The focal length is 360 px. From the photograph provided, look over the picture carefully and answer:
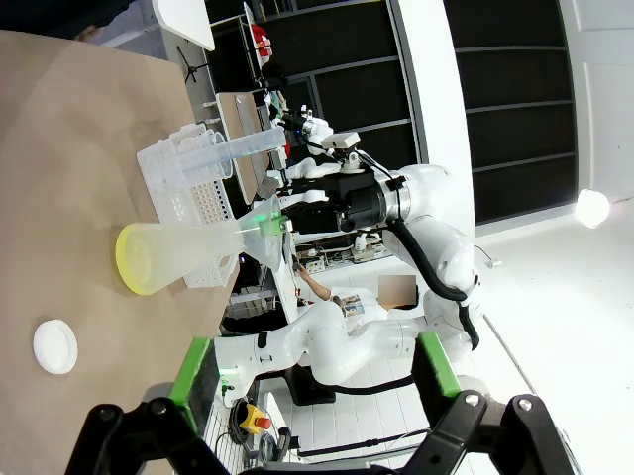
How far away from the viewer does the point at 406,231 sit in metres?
0.54

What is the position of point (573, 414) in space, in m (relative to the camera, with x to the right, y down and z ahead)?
(2.111, 1.397, 2.151)

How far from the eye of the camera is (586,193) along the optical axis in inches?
96.15

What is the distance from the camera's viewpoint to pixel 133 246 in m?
0.44

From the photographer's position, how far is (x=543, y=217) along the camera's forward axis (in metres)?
4.95

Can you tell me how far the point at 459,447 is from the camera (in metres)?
0.07

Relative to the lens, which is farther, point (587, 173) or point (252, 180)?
point (587, 173)

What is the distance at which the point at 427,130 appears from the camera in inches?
168.31

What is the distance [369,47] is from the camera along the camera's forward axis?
3.98 metres

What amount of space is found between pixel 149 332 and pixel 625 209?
6.48 m

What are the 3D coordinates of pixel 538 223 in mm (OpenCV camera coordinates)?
(3564, -331, 4968)

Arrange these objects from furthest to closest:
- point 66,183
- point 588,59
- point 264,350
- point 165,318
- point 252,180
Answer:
1. point 588,59
2. point 252,180
3. point 264,350
4. point 165,318
5. point 66,183

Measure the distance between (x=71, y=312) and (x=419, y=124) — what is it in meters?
4.66

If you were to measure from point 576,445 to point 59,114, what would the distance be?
10.675ft

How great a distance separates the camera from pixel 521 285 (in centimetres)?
385.0

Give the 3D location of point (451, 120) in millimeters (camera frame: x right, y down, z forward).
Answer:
(1757, -1602, 4232)

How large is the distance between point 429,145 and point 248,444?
4.21 metres

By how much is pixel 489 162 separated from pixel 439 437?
17.451 ft

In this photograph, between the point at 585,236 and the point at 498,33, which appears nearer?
the point at 498,33

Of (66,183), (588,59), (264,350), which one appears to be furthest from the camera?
(588,59)

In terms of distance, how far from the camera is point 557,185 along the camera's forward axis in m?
4.88

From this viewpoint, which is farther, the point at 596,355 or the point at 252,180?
the point at 596,355

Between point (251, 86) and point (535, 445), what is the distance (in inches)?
178.91
